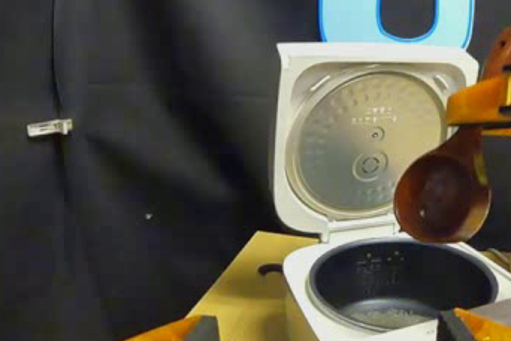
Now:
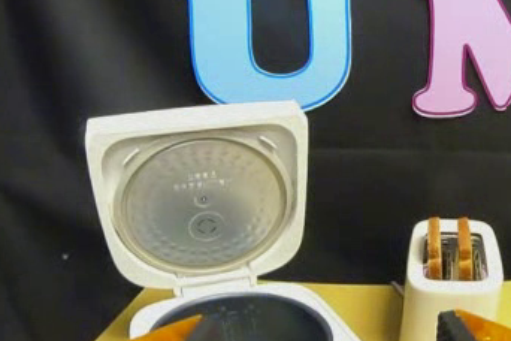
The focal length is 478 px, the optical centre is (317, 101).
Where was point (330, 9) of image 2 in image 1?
out of view
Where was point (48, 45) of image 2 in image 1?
out of view
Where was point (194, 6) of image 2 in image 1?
out of view
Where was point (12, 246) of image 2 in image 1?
[95, 201]
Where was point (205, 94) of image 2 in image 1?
hidden
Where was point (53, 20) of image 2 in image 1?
out of view
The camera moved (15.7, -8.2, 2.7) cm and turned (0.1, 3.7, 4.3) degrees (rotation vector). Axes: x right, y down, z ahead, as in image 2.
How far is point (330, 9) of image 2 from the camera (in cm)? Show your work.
Match in image 1: out of view, so can't triangulate
Depth: about 79.1 cm
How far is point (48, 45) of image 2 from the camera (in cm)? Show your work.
Match in image 1: out of view, so can't triangulate
Depth: about 81.2 cm
